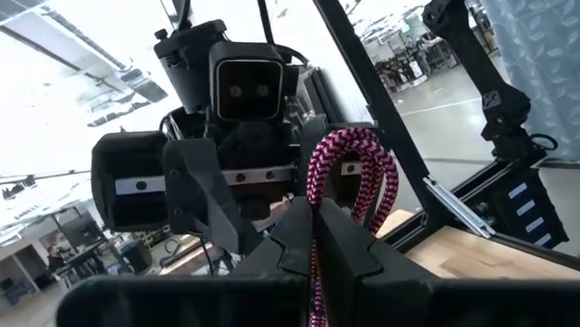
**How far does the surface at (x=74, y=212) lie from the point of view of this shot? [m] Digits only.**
4.62

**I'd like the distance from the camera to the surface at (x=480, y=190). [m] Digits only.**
0.65

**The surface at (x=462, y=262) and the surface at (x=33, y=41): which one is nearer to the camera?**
surface at (x=462, y=262)

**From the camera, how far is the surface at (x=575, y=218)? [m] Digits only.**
1.63

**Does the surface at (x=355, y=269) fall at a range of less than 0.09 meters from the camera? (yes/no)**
Yes.

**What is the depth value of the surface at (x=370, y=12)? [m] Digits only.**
4.74

